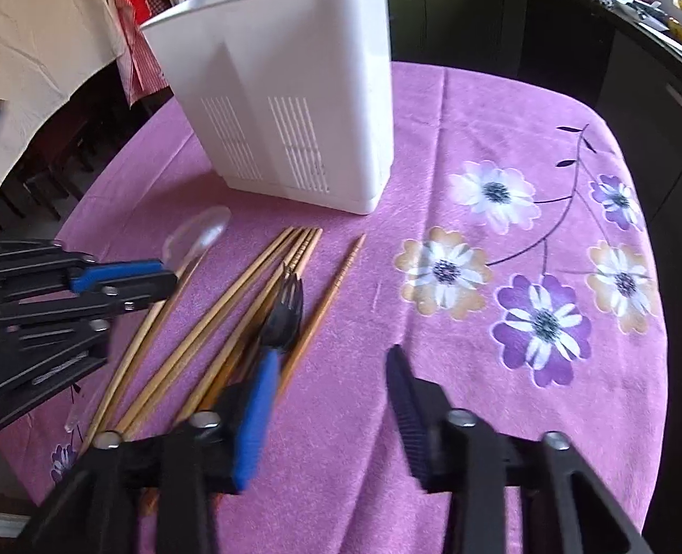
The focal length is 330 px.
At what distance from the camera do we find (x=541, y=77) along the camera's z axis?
0.983 metres

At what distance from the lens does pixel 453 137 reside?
0.266 meters

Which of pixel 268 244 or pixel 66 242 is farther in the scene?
pixel 66 242

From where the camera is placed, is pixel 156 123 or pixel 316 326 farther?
pixel 156 123

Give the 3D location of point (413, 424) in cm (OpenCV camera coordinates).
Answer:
(2.1, 4.2, 8.6)

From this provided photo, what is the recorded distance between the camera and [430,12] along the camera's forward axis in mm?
1201

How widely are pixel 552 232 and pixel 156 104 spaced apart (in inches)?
88.28

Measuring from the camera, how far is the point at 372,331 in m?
0.189

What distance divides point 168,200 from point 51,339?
21.1 cm

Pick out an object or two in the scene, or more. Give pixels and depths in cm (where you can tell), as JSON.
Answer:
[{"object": "white utensil holder", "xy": [297, 84], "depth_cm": 14.6}, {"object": "chopsticks", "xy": [232, 310], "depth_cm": 20.7}, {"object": "white towel", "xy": [6, 30]}]

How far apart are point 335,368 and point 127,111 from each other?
238.1cm

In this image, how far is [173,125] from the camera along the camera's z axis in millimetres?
352

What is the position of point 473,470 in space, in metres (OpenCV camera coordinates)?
(0.031, 0.044, 0.062)

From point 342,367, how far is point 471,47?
1844 millimetres

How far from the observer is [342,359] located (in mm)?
183

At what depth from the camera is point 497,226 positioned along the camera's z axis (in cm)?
21.4

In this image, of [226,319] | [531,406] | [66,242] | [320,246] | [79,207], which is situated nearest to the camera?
[531,406]

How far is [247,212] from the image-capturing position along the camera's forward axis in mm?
249
